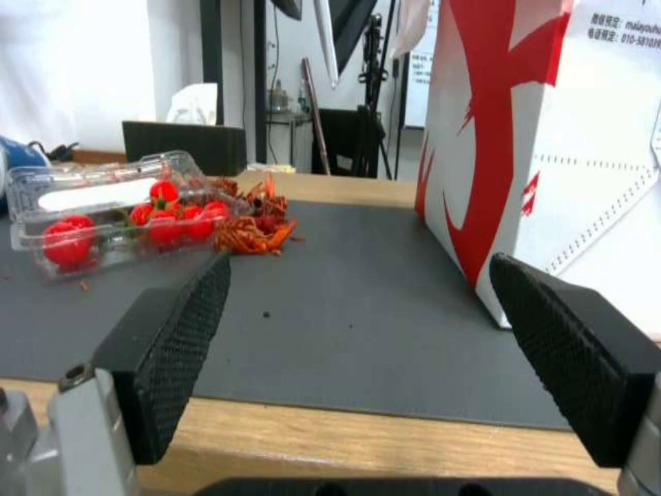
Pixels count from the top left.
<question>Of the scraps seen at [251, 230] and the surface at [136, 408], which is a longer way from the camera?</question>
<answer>scraps seen at [251, 230]</answer>
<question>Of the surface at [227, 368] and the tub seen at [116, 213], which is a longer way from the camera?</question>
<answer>tub seen at [116, 213]</answer>
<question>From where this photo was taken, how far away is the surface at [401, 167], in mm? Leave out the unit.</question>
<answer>2660</answer>
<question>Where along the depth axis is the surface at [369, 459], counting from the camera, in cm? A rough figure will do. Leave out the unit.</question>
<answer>15</answer>
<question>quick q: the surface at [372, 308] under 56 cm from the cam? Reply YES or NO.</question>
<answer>YES</answer>
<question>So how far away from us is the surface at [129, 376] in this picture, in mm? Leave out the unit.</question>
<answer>71</answer>
